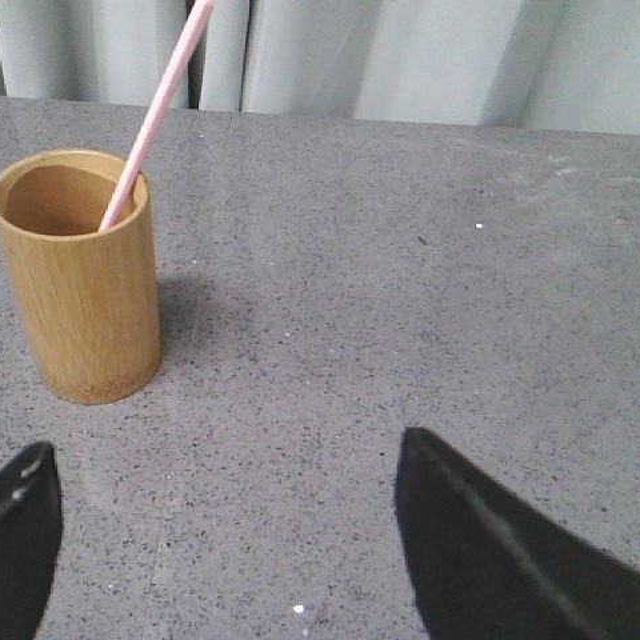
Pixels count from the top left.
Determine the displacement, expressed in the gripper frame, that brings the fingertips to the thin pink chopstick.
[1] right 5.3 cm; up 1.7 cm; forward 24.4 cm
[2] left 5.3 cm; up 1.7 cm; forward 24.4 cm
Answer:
[2]
